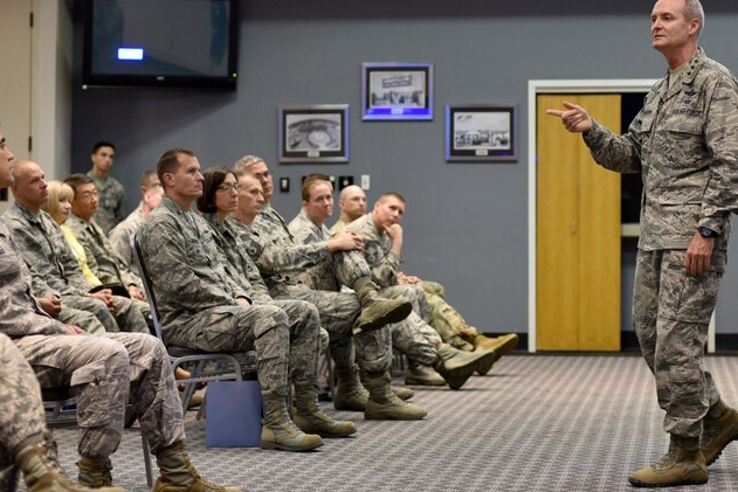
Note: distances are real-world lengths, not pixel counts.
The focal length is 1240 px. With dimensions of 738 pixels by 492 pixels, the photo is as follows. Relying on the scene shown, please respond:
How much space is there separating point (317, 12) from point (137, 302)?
445 cm

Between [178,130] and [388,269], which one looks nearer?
[388,269]

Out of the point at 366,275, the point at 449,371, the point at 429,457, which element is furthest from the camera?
the point at 449,371

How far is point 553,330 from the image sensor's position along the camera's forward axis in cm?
961

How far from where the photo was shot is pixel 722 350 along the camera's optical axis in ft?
31.1

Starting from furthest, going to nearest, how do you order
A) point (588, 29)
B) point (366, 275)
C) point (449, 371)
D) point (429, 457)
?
1. point (588, 29)
2. point (449, 371)
3. point (366, 275)
4. point (429, 457)

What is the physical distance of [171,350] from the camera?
4574 millimetres

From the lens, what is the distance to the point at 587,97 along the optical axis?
9.54 meters

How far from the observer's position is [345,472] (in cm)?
416

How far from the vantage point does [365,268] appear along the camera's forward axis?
18.3 ft

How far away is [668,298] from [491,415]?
202cm

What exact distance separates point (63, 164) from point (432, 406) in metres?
4.70

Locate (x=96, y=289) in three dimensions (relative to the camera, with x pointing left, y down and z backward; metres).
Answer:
(1.25, 0.20, -5.70)

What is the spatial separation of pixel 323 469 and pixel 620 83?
5969mm

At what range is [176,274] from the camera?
451 centimetres

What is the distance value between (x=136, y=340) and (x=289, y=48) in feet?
22.1

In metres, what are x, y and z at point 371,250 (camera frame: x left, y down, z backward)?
(-0.01, 0.02, -6.24)

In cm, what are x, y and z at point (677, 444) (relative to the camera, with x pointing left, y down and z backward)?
(-98, 63, -396)

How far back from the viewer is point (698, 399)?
12.8 ft

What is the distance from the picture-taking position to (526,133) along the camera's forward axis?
9.55 meters

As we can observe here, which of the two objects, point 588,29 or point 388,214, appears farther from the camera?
point 588,29

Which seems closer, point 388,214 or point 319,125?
point 388,214

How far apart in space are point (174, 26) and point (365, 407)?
4.69 meters
